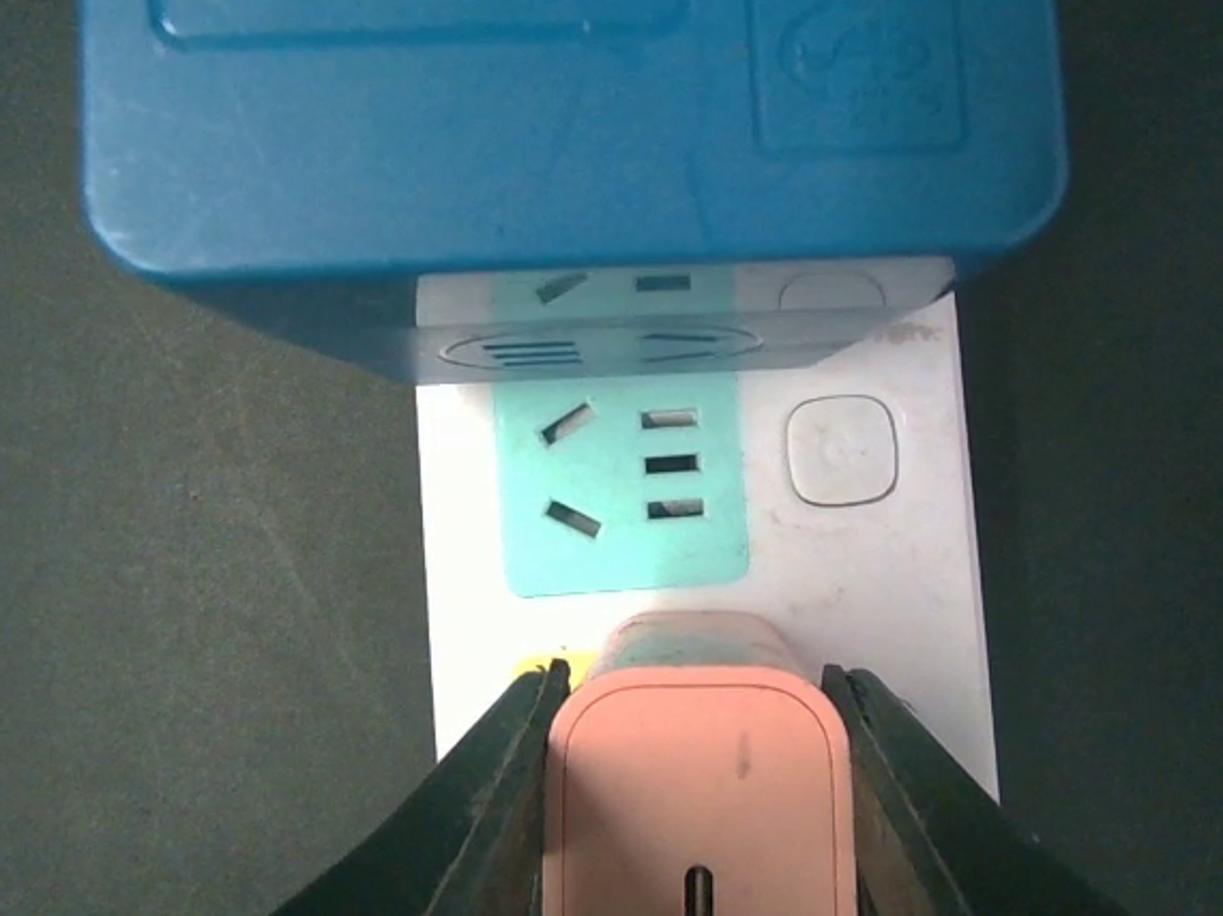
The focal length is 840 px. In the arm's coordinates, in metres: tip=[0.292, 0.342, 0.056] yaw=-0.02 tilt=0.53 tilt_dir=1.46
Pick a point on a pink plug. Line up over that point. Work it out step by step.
Pink plug: pixel (702, 807)
Spot straight below the gripper: (695, 713)
Error right in the image ~ -0.001 m
Error up in the image ~ -0.003 m
Image right, in the arm's axes = (cos(yaw), sin(yaw)) = (cos(-0.02), sin(-0.02)) = (1.000, -0.020)
Image up, in the arm's axes = (-sin(yaw), cos(yaw)) = (0.020, 1.000)
Move = error right * image right + error up * image up = -0.001 * (1.000, -0.020) + (-0.003) * (0.020, 1.000) = (-0.001, -0.003) m
New position = tip + move = (0.292, 0.342) + (-0.001, -0.003) = (0.291, 0.339) m
Distance to move = sqrt((-0.001)**2 + (-0.003)**2) = 0.003 m
Lined up already (within 0.02 m)? 0.003 < 0.02, so yes
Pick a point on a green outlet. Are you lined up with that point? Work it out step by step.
Green outlet: pixel (631, 470)
Spot straight below the gripper: (695, 713)
Error right in the image ~ -0.008 m
Error up in the image ~ 0.028 m
Image right, in the arm's axes = (cos(yaw), sin(yaw)) = (cos(-0.02), sin(-0.02)) = (1.000, -0.020)
Image up, in the arm's axes = (-sin(yaw), cos(yaw)) = (0.020, 1.000)
Move = error right * image right + error up * image up = -0.008 * (1.000, -0.020) + 0.028 * (0.020, 1.000) = (-0.007, 0.028) m
New position = tip + move = (0.292, 0.342) + (-0.007, 0.028) = (0.285, 0.370) m
Distance to move = sqrt((-0.007)**2 + 0.028**2) = 0.029 m
Lined up (within 0.02 m)? 0.029 >= 0.02, so no
